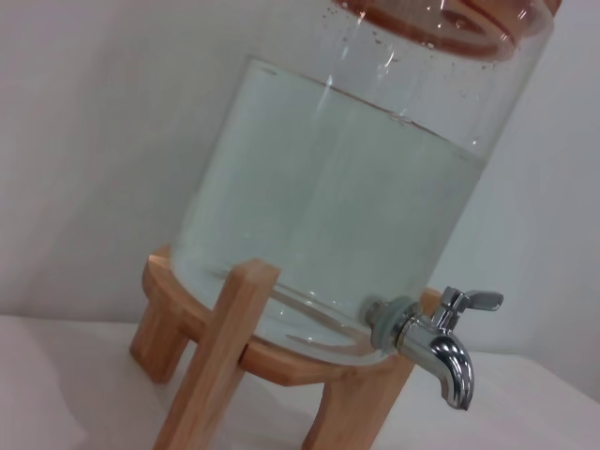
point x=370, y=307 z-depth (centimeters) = 29.9
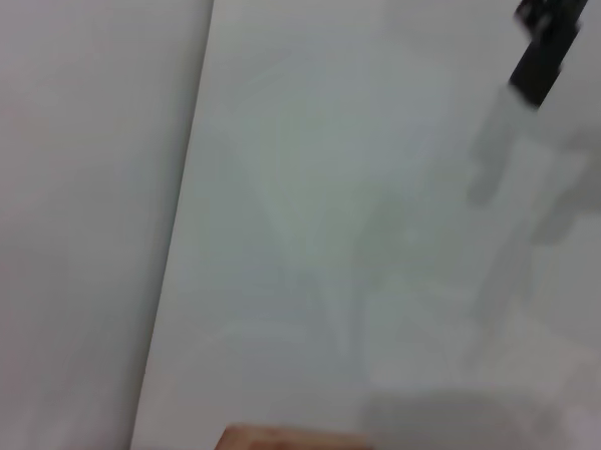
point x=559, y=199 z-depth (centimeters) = 34.7
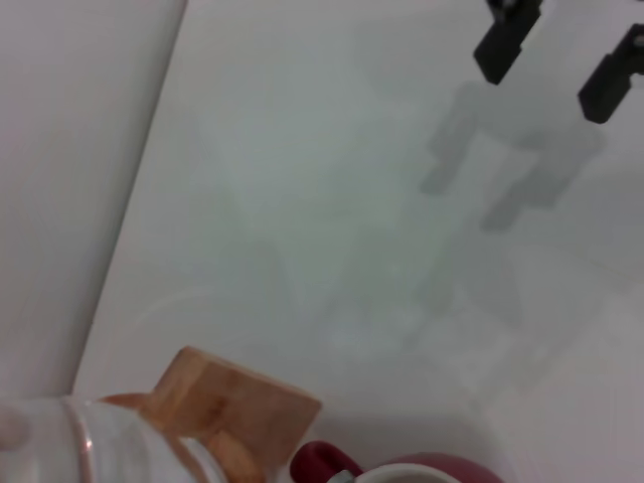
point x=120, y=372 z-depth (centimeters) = 41.1
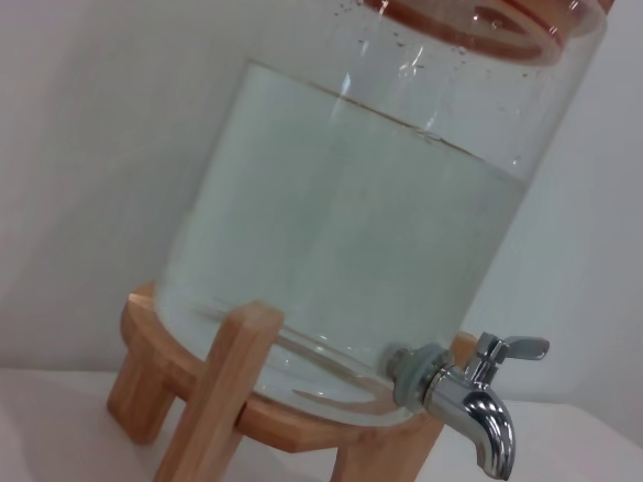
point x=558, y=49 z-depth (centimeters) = 28.4
